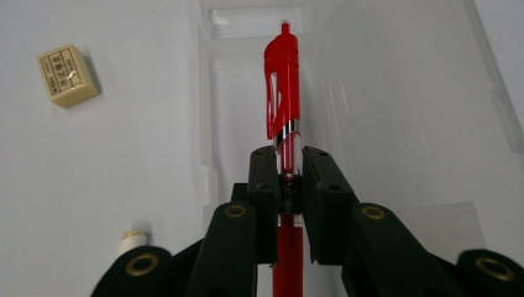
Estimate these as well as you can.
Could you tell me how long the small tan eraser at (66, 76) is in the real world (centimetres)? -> 3.5 centimetres
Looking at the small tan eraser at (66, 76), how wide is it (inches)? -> 0.9 inches
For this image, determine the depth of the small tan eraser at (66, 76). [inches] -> 6.2 inches
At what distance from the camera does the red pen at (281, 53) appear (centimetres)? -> 9.7 centimetres
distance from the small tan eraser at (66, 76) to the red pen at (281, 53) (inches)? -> 5.4 inches
